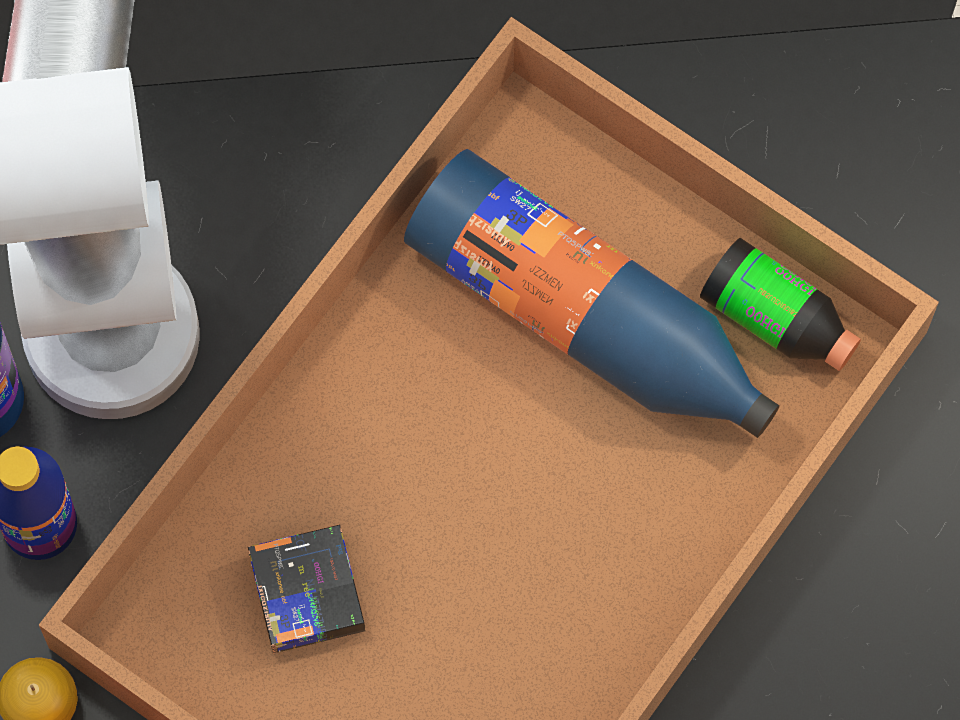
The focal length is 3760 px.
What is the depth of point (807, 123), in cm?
298.2
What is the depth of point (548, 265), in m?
2.848
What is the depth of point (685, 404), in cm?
284.6
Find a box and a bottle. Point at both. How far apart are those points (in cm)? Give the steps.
Box: at (306, 589), depth ≈ 283.1 cm
Bottle: at (778, 306), depth ≈ 287.4 cm
Difference in the image plane ≈ 41.8 cm
Depth difference = 287.4 - 283.1 = 4.3 cm
Total distance = √(difference in the image plane² + depth difference²) = √(41.8² + 4.3²) = 42.0 cm
